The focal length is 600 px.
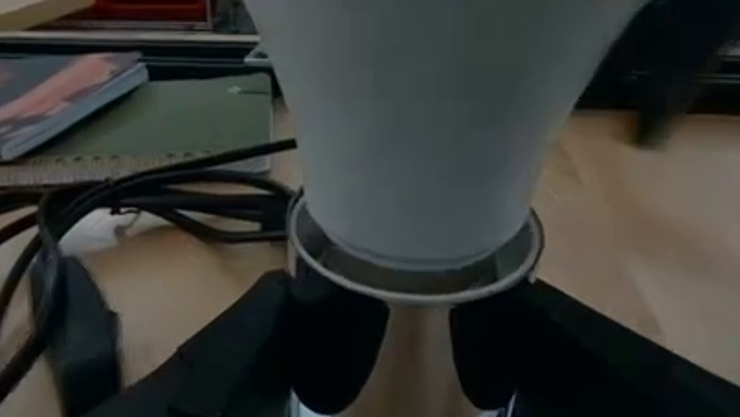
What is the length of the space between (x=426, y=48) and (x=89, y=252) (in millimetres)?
198

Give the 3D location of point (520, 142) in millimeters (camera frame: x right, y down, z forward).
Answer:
(17, -7, 67)

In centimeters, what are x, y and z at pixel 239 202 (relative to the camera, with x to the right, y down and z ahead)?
(-5.1, -0.2, 23.2)

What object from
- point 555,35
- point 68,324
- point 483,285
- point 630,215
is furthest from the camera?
point 630,215

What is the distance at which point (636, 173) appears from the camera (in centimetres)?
28.5

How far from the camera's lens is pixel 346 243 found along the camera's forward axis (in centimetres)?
7.8

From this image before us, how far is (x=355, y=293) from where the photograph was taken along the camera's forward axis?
7.6 centimetres

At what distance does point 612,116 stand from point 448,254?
1.019ft

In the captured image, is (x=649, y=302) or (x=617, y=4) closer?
(x=617, y=4)

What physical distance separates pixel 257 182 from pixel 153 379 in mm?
192

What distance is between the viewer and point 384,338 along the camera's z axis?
79 millimetres

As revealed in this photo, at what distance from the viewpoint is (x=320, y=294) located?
7.9cm

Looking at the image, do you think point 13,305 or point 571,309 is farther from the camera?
point 13,305

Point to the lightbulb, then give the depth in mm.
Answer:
(447, 48), 56 mm

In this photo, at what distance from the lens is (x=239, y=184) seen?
0.853ft

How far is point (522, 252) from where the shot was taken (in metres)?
0.082

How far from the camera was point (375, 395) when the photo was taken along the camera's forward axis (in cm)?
8.5
